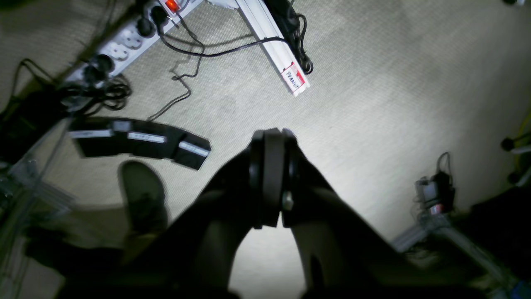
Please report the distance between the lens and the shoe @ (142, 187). Close to 792 mm.
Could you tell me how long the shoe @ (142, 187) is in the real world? Approximately 264 mm.
